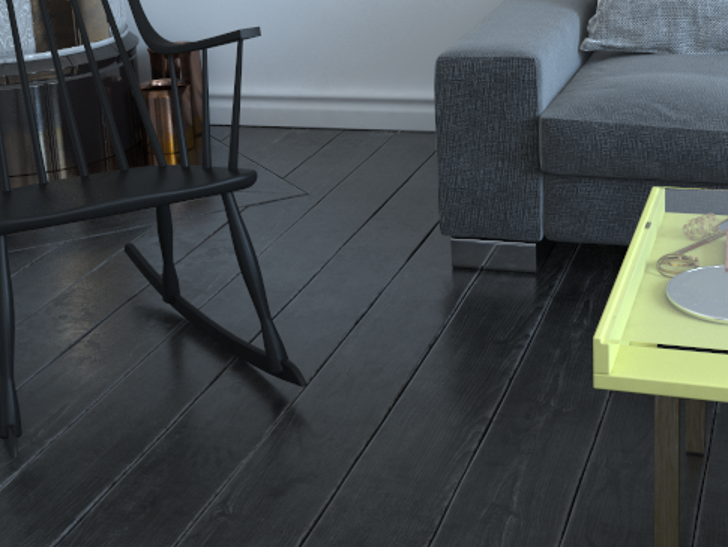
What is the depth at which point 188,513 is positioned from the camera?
203cm

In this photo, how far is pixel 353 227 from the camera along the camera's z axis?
10.6 feet

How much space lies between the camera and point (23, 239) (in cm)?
327

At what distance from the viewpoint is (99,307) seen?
2.82 m

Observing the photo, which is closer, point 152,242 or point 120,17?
point 152,242

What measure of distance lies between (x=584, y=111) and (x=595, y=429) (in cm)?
77

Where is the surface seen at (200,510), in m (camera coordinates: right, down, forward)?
(-0.25, 0.36, 2.04)

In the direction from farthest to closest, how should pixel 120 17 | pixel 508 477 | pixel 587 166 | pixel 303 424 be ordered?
pixel 120 17, pixel 587 166, pixel 303 424, pixel 508 477

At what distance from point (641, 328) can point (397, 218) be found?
311 inches

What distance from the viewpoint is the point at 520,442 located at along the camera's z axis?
2204 millimetres

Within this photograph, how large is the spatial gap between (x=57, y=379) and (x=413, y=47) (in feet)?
6.19

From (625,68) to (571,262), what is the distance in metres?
0.45

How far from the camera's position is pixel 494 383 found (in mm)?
2406

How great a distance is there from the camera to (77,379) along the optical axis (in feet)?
8.15

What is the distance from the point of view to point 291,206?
3423mm

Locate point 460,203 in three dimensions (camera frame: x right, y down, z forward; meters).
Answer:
(0.21, -0.15, 2.87)

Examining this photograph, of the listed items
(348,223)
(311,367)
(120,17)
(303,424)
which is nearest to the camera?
(303,424)

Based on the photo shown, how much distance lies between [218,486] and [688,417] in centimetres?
73

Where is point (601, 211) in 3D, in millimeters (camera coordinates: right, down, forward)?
(487, -132, 2787)

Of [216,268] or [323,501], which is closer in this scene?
[323,501]

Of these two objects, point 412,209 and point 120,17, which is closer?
point 412,209

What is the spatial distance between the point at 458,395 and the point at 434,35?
1841mm

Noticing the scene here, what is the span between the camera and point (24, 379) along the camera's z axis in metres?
2.50
